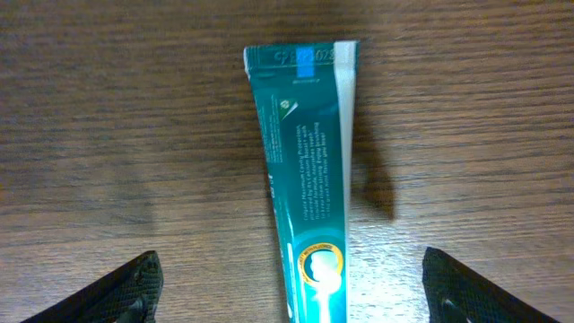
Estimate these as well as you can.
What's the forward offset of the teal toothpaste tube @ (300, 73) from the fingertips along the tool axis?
0.013 meters.
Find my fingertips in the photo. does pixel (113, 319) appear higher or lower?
Lower.
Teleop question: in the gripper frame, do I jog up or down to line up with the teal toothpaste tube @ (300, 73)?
Up.
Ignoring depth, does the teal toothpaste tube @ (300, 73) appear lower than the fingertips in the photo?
No.
